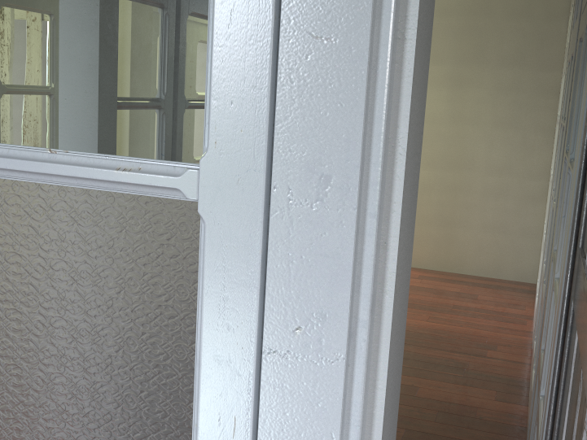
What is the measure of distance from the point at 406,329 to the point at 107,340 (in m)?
4.61

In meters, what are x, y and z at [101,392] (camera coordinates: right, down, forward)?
(-0.23, 0.21, 0.89)

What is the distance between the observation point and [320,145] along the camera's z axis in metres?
0.73

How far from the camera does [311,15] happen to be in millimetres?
710

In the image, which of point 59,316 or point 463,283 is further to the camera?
point 463,283

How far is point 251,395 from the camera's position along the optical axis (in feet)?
2.65

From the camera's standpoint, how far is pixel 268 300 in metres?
0.77

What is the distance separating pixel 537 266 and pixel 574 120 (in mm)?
4779

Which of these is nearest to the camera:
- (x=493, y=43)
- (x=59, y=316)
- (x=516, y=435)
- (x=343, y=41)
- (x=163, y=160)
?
(x=343, y=41)

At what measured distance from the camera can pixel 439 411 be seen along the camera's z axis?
3.97m

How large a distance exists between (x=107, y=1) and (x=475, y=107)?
20.9ft

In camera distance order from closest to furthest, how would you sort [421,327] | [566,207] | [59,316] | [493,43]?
[59,316] → [566,207] → [421,327] → [493,43]

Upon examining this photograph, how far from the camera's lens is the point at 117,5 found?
808mm

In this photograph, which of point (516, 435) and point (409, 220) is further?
point (516, 435)

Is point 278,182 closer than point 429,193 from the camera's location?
Yes

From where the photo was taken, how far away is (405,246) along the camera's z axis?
2.59ft

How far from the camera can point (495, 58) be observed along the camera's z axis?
6692 millimetres

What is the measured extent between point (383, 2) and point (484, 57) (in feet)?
21.0

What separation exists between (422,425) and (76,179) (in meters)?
3.28

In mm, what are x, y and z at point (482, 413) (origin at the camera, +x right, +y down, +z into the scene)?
(1051, 1078, 3957)

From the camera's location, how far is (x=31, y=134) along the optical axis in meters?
0.87

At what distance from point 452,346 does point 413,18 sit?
454 cm

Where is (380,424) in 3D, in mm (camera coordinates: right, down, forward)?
(95, 224, 785)
